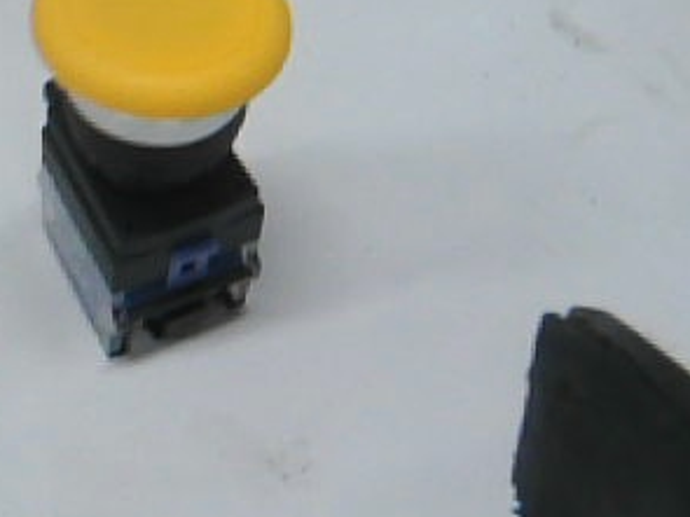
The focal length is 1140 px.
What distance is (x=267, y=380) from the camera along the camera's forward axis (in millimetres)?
215

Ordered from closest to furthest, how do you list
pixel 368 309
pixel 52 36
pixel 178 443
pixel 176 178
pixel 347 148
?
pixel 52 36 < pixel 176 178 < pixel 178 443 < pixel 368 309 < pixel 347 148

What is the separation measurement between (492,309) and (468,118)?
49 millimetres

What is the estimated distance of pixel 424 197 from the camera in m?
0.244

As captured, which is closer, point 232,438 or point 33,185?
point 232,438

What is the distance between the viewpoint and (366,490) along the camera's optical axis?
0.207m

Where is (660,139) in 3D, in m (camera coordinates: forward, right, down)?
(0.265, 0.071, -0.027)

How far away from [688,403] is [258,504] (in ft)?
0.389

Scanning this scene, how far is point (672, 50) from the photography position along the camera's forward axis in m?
0.282

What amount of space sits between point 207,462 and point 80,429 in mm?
23

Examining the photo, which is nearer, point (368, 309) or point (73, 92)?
point (73, 92)

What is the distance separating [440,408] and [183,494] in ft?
0.164

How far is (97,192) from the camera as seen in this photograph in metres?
0.183

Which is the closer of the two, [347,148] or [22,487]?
[22,487]

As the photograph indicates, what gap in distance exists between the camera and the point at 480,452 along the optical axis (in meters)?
0.215

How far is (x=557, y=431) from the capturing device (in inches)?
4.40

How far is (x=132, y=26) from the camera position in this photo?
0.155 metres

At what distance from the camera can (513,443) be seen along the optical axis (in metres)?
0.217

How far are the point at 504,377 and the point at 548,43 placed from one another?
0.301 ft

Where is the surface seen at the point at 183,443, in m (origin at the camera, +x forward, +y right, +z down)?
(0.205, -0.028, 0.032)

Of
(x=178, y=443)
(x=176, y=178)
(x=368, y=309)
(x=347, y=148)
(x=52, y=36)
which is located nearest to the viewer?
(x=52, y=36)

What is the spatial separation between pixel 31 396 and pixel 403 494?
6.7 cm

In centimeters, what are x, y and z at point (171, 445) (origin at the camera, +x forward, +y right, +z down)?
(20.5, -3.0, 3.2)
